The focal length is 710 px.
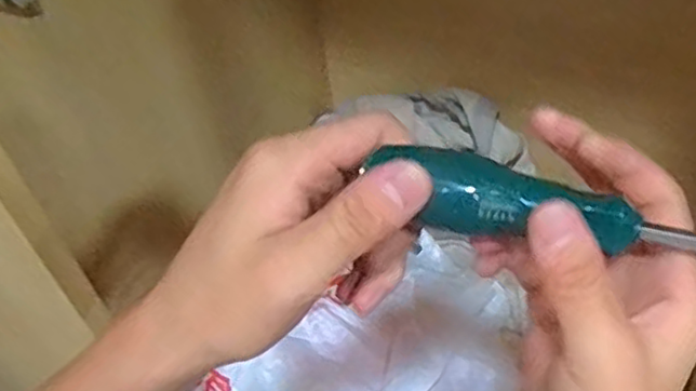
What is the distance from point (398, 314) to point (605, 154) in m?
0.48

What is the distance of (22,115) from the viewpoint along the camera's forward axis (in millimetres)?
671

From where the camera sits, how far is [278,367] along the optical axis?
25.79 inches

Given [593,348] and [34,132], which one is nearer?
[593,348]

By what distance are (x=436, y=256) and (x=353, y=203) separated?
639mm

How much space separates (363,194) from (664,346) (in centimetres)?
11.9

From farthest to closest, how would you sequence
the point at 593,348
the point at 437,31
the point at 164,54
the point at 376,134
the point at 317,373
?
the point at 437,31 > the point at 164,54 > the point at 317,373 > the point at 376,134 > the point at 593,348

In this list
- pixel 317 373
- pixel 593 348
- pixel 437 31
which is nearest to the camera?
pixel 593 348

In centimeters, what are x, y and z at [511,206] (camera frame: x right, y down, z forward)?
(5.7, 0.4, 23.9)

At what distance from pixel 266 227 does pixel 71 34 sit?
1.698 ft

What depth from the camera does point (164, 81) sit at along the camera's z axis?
0.76 metres

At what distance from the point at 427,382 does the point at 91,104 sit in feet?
1.33

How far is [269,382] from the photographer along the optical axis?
0.65 metres

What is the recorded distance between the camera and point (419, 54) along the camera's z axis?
1.00 m

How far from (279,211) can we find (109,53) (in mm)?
528

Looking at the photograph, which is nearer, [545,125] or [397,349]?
[545,125]

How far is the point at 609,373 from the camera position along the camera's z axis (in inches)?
8.68

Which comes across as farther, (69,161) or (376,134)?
(69,161)

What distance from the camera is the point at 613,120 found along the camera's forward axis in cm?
96.2

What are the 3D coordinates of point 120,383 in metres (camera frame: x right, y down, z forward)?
(-0.080, 0.069, 0.271)

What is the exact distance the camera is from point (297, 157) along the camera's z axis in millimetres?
253

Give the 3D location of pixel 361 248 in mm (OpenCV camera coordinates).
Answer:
(6, 18, 240)

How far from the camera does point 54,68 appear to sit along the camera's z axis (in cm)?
68.5
